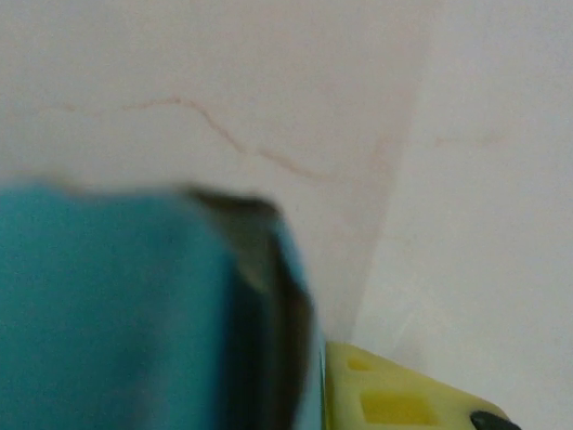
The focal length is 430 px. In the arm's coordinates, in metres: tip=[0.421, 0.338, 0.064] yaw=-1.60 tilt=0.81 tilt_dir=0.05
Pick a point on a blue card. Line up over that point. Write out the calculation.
Blue card: pixel (102, 333)
Where the gripper would land: (323, 365)
Offset right in the picture: about -0.077 m
Offset up in the picture: about 0.009 m
Picture right, in the arm's axes = (cos(yaw), sin(yaw)) = (cos(-1.60), sin(-1.60)) = (-0.029, -1.000)
Picture up, in the arm's axes = (-sin(yaw), cos(yaw)) = (1.000, -0.029)
Move = offset right * picture right + offset up * picture up = -0.077 * (-0.029, -1.000) + 0.009 * (1.000, -0.029) = (0.011, 0.077) m
Target = tip + move = (0.421, 0.338) + (0.011, 0.077) = (0.432, 0.415) m
Distance to move = sqrt(0.011^2 + 0.077^2) = 0.078 m
Already lined up (within 0.02 m)? 0.078 >= 0.02, so no
